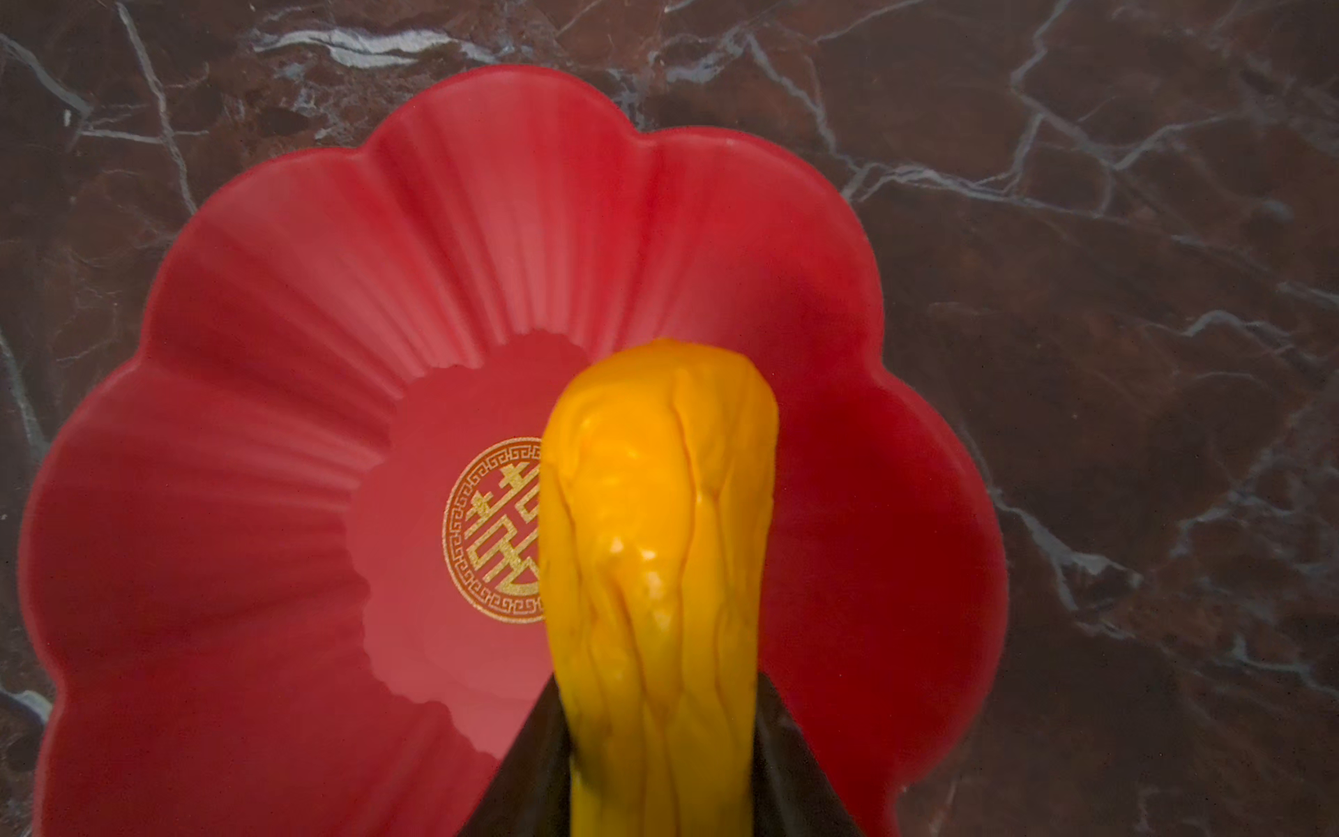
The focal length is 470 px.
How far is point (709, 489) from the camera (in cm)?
7.1
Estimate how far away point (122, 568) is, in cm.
14.1
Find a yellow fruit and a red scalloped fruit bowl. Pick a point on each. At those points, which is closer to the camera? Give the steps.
Yellow fruit: at (657, 475), depth ≈ 7.1 cm
Red scalloped fruit bowl: at (295, 684), depth ≈ 15.4 cm
Compare the depths: 7.1 < 15.4
Closer to the camera: yellow fruit
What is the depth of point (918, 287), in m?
0.166
